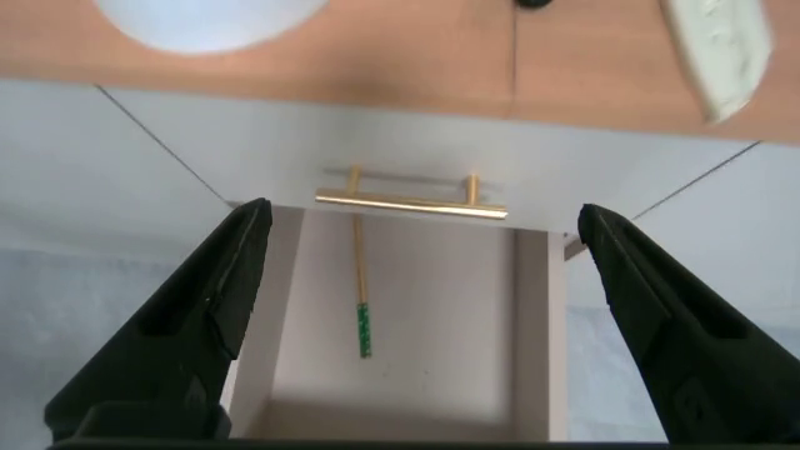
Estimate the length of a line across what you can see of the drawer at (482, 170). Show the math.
Physical span ≈ 41.1 cm
Edges: (163, 142), (675, 188)
Span in pixels = √((675 − 163)² + (188 − 142)²) = 514 px
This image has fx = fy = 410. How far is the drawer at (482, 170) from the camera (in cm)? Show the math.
Distance from the camera = focal length × physical span ÷ span in pixels = 410 × 41.1 ÷ 514 = 32.8 cm
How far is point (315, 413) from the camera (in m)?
0.527
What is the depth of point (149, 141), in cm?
30.9
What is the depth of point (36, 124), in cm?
29.2
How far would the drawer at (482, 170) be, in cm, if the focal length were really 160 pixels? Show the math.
Distance from the camera = focal length × physical span ÷ span in pixels = 160 × 41.1 ÷ 514 = 12.8 cm
